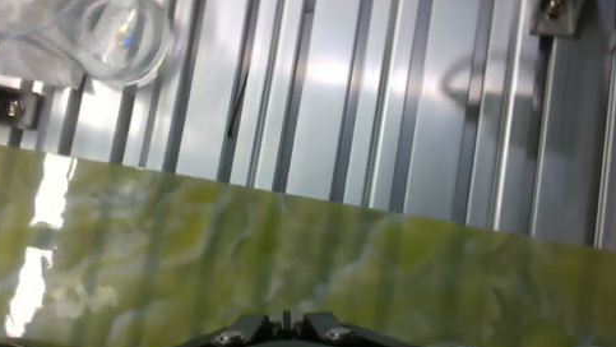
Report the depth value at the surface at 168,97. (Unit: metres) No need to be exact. Depth: 0.41 meters.
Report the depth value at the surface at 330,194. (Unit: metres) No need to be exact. Depth: 0.39 meters.
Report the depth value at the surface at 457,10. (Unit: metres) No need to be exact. Depth: 0.39 meters.
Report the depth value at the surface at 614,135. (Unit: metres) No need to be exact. Depth: 0.37 meters.
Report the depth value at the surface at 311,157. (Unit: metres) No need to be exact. Depth: 0.39 meters.
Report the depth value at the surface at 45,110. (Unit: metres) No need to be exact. Depth: 0.42 meters.
